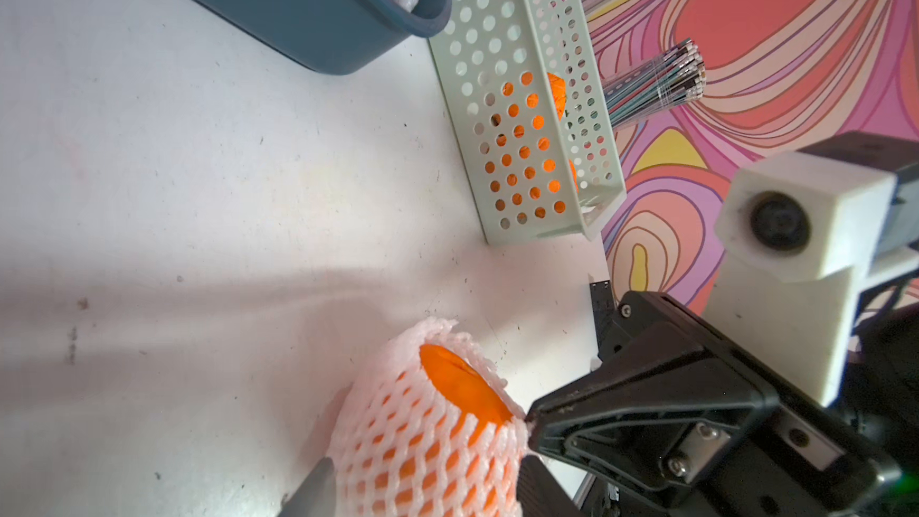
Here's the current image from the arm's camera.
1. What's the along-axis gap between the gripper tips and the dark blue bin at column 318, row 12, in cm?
10.8 cm or so.
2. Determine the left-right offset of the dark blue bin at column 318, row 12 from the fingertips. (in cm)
Estimate: 4.4 cm left.
